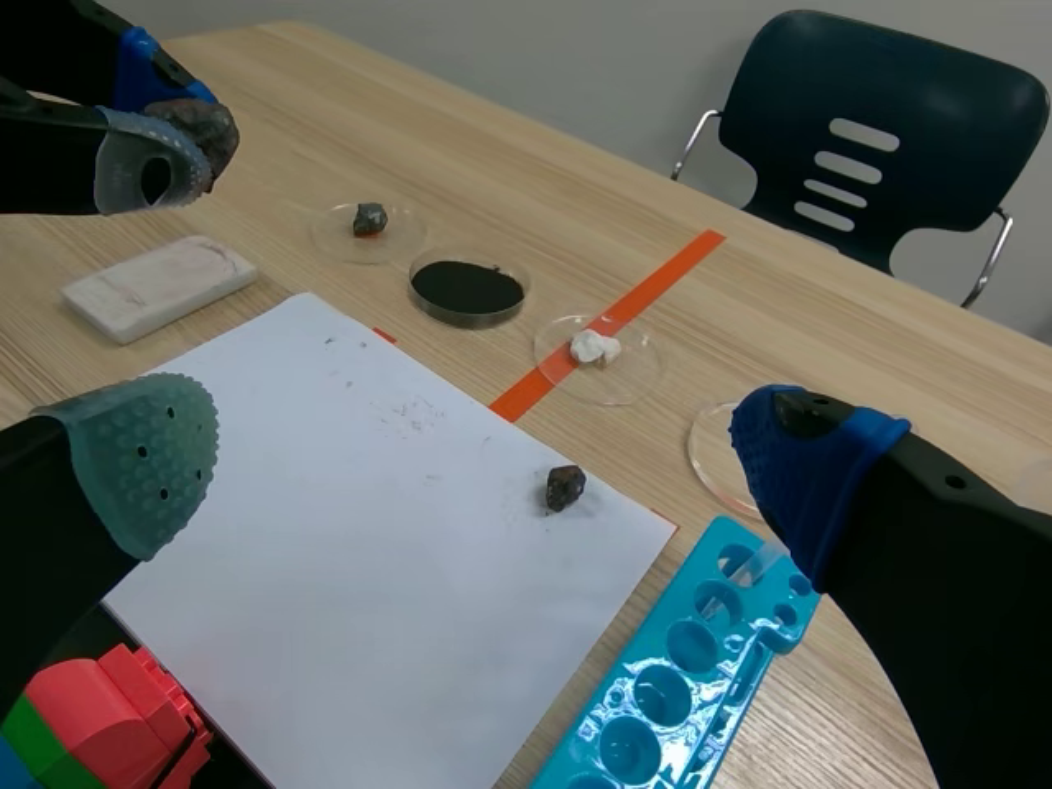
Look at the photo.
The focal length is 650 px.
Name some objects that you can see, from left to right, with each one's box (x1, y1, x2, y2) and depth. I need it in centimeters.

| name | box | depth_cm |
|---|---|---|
| red plastic block | [25, 659, 171, 789] | 21.4 |
| red plastic block | [99, 644, 189, 753] | 23.5 |
| white paper sheet | [107, 296, 672, 789] | 30.8 |
| clear petri dish | [312, 201, 427, 265] | 52.2 |
| petri dish with black powder | [409, 251, 529, 329] | 47.3 |
| orange tape strip | [490, 230, 725, 422] | 41.4 |
| blue test tube rack | [533, 516, 819, 789] | 21.8 |
| clear petri dish | [534, 314, 664, 406] | 44.8 |
| white rock | [570, 329, 621, 367] | 43.6 |
| dark blue chair | [671, 12, 1049, 307] | 107.5 |
| clear petri dish | [687, 401, 761, 519] | 39.7 |

